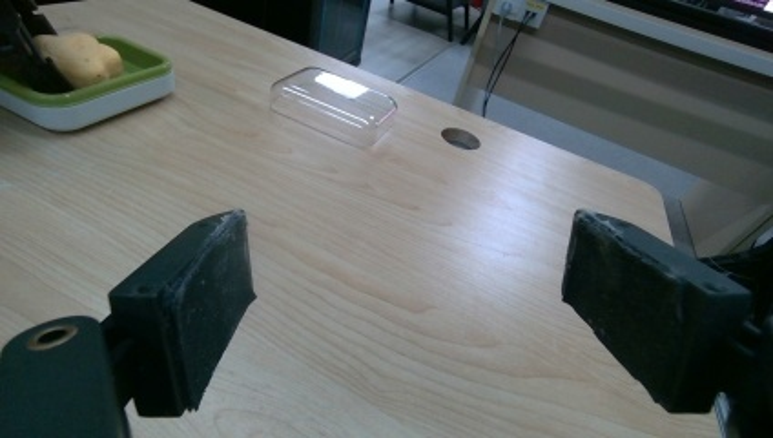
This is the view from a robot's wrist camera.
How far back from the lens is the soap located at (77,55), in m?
0.332

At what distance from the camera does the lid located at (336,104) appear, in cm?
42.1

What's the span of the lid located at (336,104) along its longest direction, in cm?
13.4

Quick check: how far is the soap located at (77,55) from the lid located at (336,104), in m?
0.227

